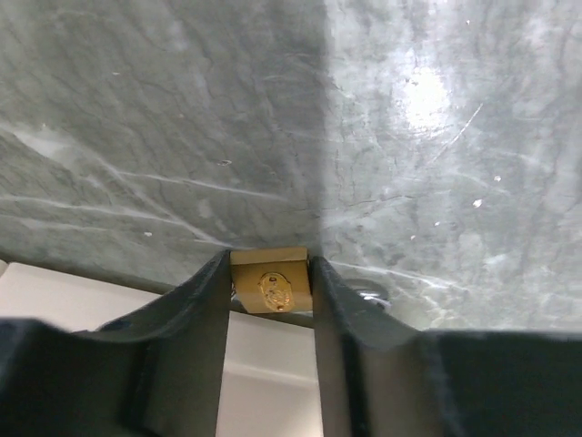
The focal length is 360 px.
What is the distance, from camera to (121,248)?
5.91 inches

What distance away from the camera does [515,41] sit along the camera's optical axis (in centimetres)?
8.9

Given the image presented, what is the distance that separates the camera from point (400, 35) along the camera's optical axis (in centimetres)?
9.0

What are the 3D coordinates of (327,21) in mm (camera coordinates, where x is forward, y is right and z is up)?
(88, 9, 50)

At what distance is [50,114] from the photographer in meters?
0.109

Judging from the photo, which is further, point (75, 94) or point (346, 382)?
point (75, 94)

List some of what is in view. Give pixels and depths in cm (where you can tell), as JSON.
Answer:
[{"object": "small brass padlock", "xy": [270, 281], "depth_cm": 14.3}, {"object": "metal ring", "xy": [373, 293]}]

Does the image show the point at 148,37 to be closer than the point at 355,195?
Yes

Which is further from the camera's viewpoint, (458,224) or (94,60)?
(458,224)

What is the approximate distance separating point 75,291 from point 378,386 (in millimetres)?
145

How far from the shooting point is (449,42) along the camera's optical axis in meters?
0.090

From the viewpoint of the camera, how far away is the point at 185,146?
115mm

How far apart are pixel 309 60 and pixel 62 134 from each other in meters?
0.083

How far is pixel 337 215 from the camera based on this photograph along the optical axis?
0.432ft

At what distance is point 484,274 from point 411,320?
0.142ft

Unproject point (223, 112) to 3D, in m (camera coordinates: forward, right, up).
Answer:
(0.107, -0.020, 0.032)

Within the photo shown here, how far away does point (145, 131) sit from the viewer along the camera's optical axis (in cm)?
11.2

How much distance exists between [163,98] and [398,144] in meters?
0.073
